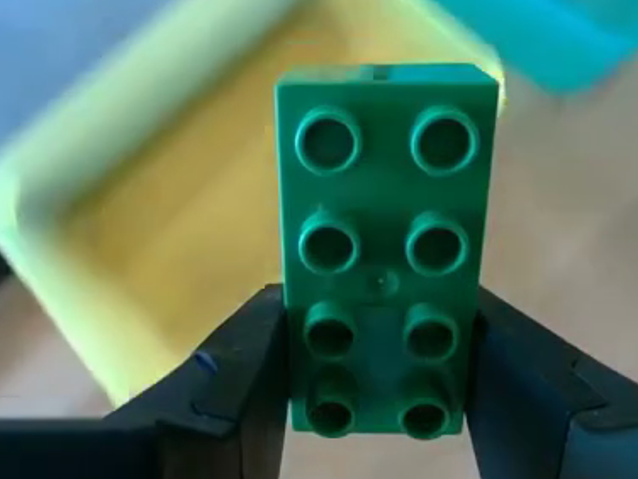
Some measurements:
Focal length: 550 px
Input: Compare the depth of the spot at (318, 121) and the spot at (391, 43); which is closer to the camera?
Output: spot at (318, 121)
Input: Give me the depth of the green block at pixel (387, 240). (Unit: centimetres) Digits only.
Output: 8.3
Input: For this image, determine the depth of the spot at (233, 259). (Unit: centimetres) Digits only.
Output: 26.4
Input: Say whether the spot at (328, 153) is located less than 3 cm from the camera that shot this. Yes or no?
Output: no
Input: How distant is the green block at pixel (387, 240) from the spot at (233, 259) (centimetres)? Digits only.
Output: 18.8
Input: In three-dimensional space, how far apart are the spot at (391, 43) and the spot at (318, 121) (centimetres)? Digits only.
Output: 18.9
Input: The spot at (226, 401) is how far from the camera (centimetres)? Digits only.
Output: 6.4
